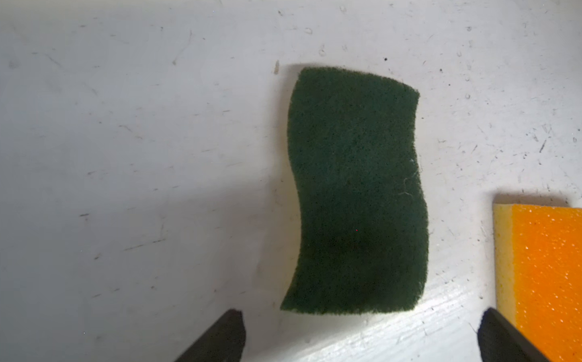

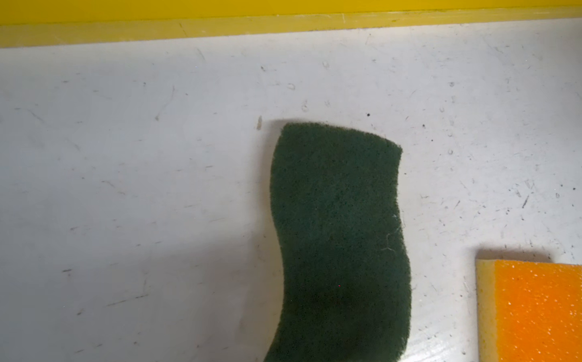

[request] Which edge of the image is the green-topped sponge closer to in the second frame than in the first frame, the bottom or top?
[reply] bottom
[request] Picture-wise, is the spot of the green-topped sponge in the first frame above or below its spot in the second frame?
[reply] above
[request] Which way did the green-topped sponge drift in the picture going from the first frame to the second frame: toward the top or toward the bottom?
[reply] toward the bottom
